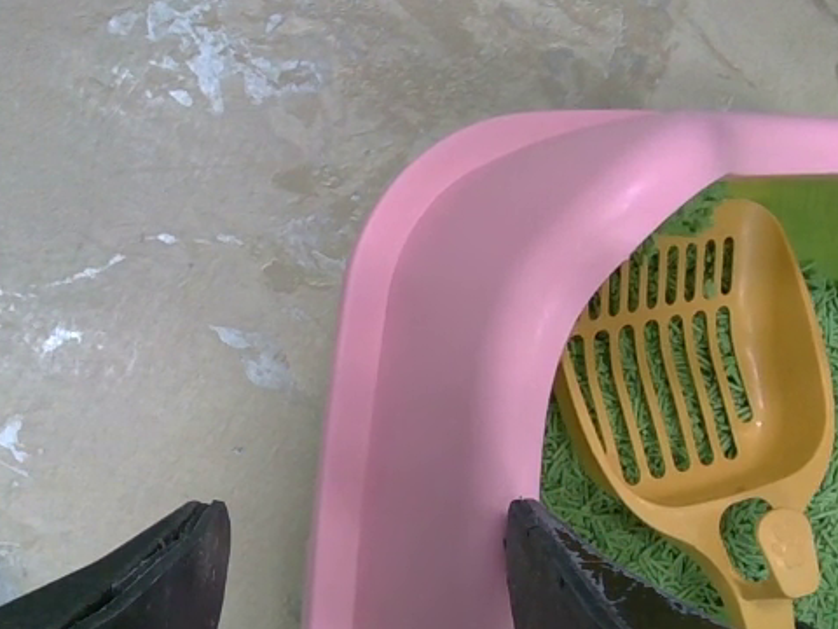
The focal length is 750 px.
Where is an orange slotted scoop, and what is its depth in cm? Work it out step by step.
Location: (709, 296)
Edge pixels: (607, 487), (832, 397)
Apparent span = sqrt((832 - 607)^2 + (487 - 397)^2) = 242 px
Physical span ≈ 8.7 cm
Depth = focal length * physical span / apparent span = 750 * 8.7 / 242 = 27.0 cm
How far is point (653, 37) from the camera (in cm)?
32.7
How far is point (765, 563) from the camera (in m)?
0.233
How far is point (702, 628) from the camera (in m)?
0.084
